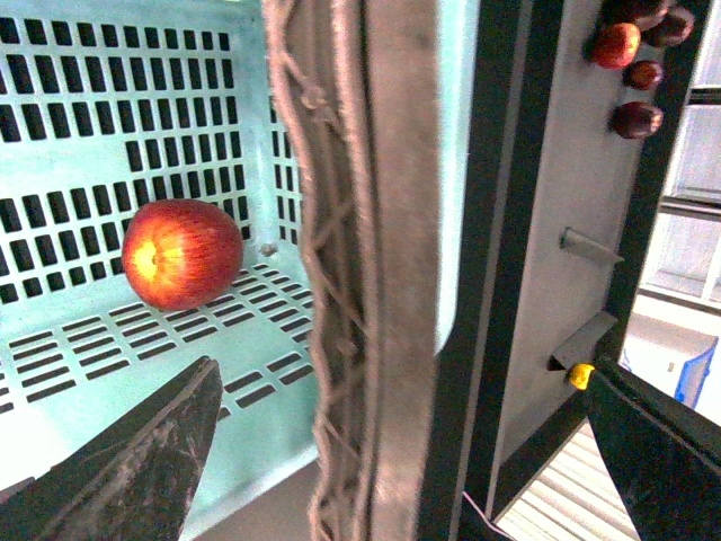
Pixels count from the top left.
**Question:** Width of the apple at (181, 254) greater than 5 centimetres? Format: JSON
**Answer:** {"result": true}

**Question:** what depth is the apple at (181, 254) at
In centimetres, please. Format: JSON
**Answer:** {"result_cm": 30.4}

